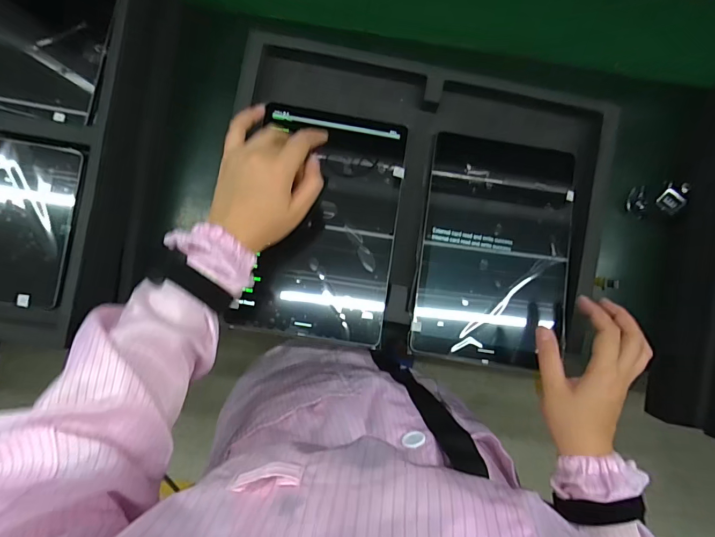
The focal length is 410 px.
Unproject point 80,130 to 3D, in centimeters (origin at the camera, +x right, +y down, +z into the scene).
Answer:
(-29.4, -14.7, 43.2)

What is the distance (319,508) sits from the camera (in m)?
0.176

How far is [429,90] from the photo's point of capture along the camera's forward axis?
45.9 cm

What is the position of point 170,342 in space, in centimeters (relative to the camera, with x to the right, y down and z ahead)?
(-13.6, 5.3, 29.5)

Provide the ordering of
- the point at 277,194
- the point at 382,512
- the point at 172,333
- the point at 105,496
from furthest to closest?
1. the point at 277,194
2. the point at 172,333
3. the point at 105,496
4. the point at 382,512

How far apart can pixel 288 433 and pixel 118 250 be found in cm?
29.4

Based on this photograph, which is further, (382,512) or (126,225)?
(126,225)

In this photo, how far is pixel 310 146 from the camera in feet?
1.205

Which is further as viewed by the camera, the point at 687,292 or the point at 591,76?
the point at 591,76

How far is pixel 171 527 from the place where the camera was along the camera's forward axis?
17.2 cm

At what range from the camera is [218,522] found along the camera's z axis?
179mm

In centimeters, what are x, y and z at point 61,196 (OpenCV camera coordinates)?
(-31.1, -7.5, 42.7)

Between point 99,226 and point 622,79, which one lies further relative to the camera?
point 622,79

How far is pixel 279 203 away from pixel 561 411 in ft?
1.024

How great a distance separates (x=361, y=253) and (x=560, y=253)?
0.751ft

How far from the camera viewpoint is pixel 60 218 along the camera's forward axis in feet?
1.398

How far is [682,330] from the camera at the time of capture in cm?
50.8

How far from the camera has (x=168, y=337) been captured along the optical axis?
0.294 m

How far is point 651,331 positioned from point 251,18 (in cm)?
66.7

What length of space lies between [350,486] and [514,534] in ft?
0.251

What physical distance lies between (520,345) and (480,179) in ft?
0.706

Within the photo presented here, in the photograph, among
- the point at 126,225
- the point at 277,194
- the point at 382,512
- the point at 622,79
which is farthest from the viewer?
the point at 622,79

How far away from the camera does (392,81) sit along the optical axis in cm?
48.7
